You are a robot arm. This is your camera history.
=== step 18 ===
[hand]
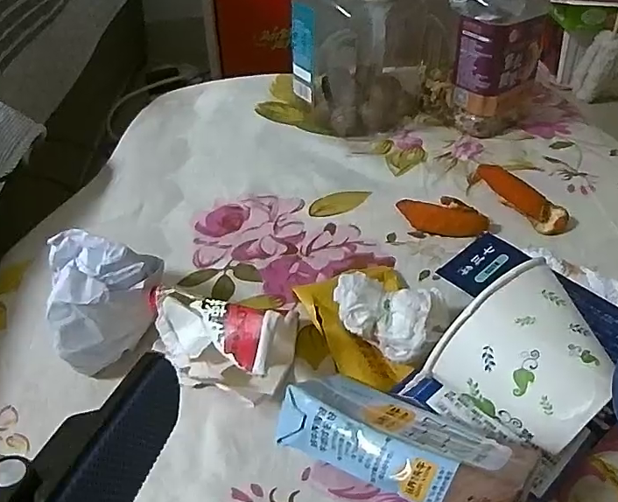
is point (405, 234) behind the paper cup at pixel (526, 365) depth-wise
yes

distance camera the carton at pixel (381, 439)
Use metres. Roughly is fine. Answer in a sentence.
I'd say 0.22 meters.

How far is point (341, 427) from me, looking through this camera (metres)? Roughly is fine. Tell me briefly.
About 0.23 meters.

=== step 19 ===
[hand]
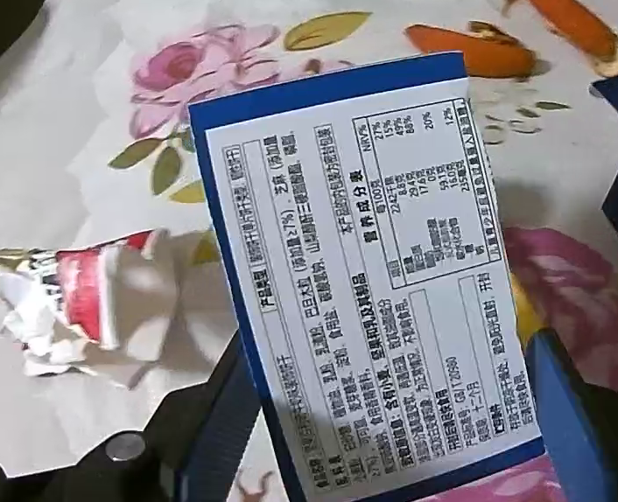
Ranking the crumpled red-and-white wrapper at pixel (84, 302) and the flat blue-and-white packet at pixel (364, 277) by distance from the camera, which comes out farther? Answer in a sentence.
My answer is the crumpled red-and-white wrapper.

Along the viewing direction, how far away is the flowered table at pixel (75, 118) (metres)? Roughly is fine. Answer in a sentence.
I'd estimate 0.29 meters.

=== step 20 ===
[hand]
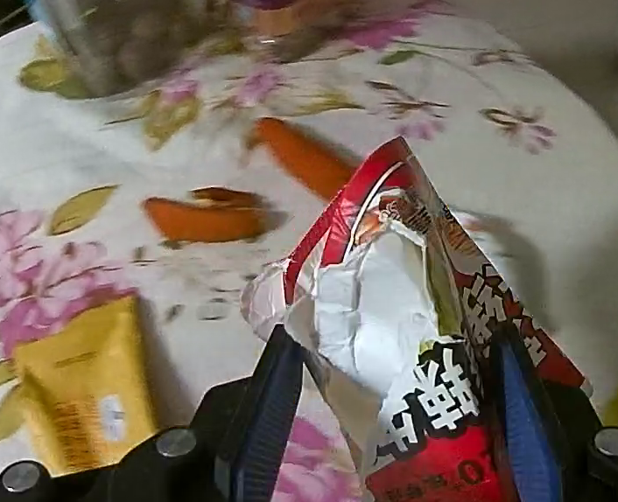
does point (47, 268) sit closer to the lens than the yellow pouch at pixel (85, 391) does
no

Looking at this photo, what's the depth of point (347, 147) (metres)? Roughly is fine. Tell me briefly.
0.31 meters.

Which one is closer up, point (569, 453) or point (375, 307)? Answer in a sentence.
Pretty sure it's point (569, 453).

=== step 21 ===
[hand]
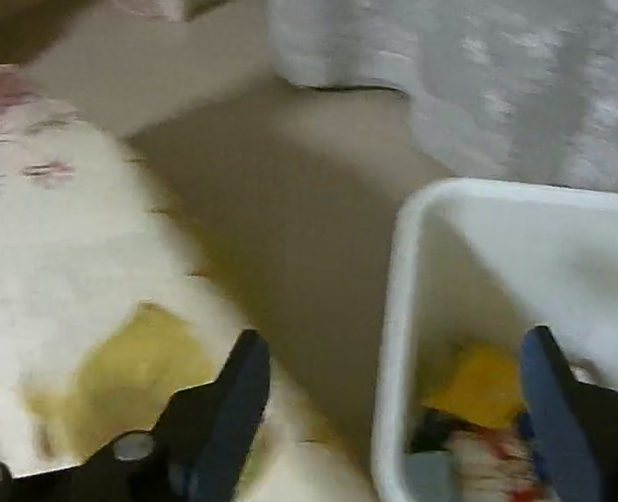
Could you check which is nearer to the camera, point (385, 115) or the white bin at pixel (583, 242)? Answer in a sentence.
That would be the white bin at pixel (583, 242).

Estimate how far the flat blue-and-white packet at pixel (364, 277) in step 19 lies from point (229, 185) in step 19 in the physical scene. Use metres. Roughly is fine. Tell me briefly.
Just about 0.03 meters.

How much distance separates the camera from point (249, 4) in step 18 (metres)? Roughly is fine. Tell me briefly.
Around 0.89 meters.

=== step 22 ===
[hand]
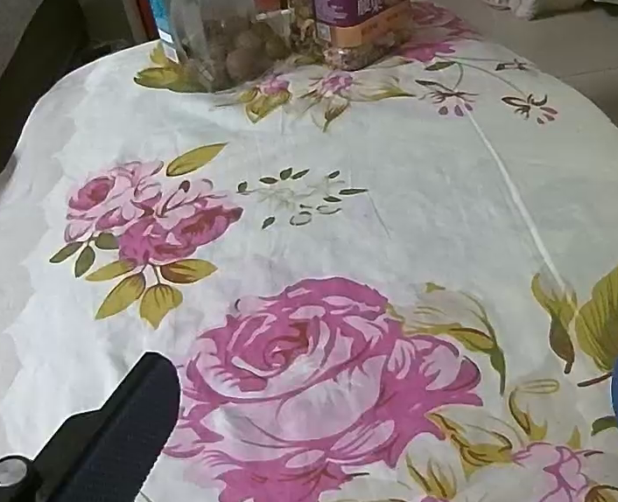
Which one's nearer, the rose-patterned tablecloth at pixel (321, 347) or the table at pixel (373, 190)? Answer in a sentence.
The rose-patterned tablecloth is closest.

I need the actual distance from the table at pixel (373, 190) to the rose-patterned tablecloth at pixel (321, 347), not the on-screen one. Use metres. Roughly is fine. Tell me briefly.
About 0.12 meters apart.

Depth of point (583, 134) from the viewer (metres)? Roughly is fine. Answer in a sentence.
I'd say 0.37 meters.

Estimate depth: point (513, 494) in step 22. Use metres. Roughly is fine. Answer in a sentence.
Point (513, 494) in step 22 sits about 0.23 meters away.

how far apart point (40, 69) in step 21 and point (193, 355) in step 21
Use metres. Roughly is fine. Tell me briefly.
0.93 meters or so.

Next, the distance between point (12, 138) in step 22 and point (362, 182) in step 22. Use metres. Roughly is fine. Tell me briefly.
Around 0.66 meters.

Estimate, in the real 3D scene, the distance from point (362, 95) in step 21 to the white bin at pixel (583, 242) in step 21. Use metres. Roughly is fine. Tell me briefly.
Roughly 0.51 meters.

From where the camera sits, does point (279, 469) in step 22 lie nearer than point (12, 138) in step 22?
yes

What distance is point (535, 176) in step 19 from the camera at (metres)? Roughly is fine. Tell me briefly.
Approximately 0.24 meters.

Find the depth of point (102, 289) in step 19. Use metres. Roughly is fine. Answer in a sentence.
The depth is 0.18 meters.

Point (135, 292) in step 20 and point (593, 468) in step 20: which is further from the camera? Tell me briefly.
Point (135, 292) in step 20, I'd say.

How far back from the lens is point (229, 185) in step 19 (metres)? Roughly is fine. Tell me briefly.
Roughly 0.10 meters from the viewpoint.

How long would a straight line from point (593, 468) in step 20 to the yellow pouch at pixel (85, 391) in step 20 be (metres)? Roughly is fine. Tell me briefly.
Somewhere around 0.24 meters.

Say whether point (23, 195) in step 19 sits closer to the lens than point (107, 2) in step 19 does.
yes

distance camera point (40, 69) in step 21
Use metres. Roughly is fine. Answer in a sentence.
That's 0.96 meters.

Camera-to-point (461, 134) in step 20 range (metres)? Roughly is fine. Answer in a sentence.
Its depth is about 0.30 meters.

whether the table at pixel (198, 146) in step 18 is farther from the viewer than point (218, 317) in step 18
yes

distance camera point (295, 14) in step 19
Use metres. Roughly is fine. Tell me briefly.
Somewhere near 0.29 meters.

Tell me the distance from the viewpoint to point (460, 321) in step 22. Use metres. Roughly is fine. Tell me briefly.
0.29 meters, roughly.

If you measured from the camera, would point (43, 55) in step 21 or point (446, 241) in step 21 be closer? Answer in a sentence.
Point (446, 241) in step 21 is closest.

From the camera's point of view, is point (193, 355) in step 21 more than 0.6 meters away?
no

